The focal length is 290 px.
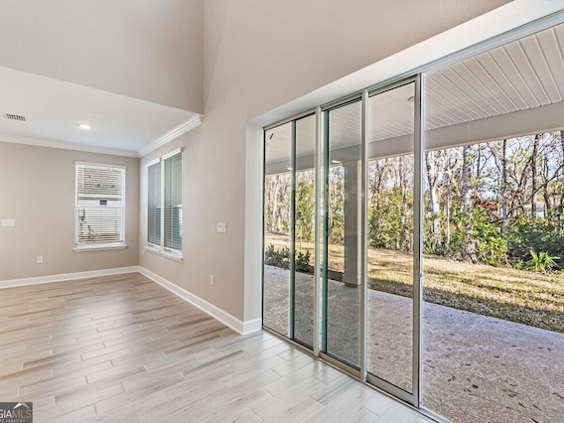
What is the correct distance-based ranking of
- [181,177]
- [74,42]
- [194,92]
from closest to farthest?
[74,42] → [194,92] → [181,177]

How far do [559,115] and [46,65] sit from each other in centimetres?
408

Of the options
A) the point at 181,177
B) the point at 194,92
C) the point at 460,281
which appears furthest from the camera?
the point at 181,177

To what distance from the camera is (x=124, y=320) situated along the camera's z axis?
136 inches

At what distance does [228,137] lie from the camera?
3387mm

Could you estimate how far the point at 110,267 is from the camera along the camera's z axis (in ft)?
19.2

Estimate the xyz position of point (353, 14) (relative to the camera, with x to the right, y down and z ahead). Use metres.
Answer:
(0.51, -1.38, 2.00)

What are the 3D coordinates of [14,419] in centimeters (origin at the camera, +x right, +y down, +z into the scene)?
(-172, 134, 188)

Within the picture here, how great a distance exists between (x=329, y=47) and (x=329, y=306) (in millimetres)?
2162

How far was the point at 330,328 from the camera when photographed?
2.58 metres

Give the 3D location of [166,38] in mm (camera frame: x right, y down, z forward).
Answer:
(-1425, -2137, 3565)

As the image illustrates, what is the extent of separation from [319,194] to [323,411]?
1.66 meters

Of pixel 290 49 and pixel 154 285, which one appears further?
pixel 154 285

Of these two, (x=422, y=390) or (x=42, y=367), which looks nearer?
(x=422, y=390)

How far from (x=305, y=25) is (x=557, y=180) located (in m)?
2.07

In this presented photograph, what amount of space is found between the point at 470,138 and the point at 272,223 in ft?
6.67

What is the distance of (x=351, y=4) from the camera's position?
79.2 inches

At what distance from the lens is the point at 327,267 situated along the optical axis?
2632 millimetres

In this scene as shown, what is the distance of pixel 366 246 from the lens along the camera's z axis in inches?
89.3

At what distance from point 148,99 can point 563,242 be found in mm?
3901

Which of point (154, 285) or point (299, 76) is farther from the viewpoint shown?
point (154, 285)

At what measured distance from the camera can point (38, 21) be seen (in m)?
2.79

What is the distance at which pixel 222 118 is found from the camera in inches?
137
